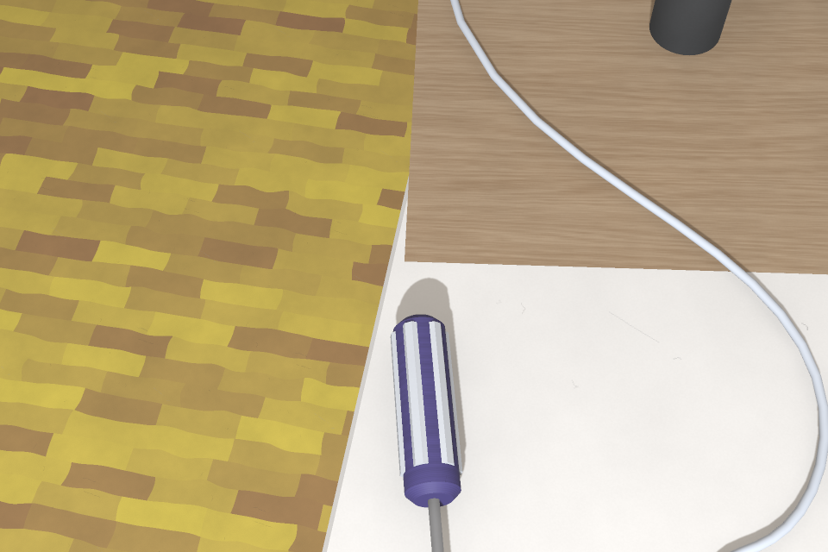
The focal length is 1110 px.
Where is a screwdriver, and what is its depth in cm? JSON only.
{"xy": [426, 417], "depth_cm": 39.9}
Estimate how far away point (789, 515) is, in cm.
39.8
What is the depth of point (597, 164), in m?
0.48
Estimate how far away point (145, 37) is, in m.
1.52
